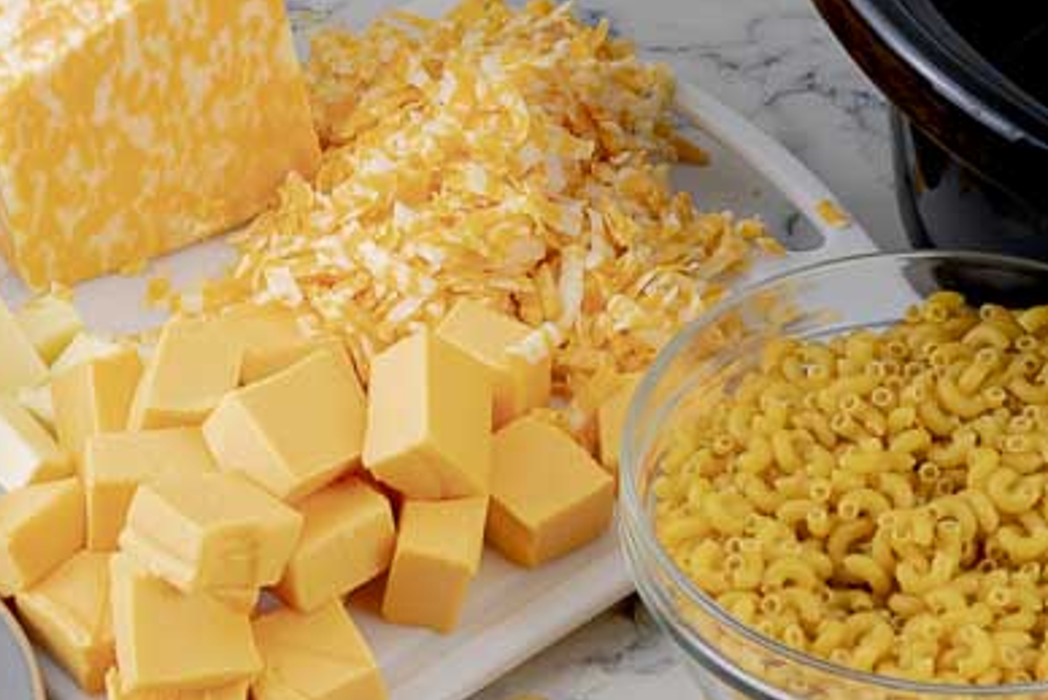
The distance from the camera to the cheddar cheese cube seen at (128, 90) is 130 cm.
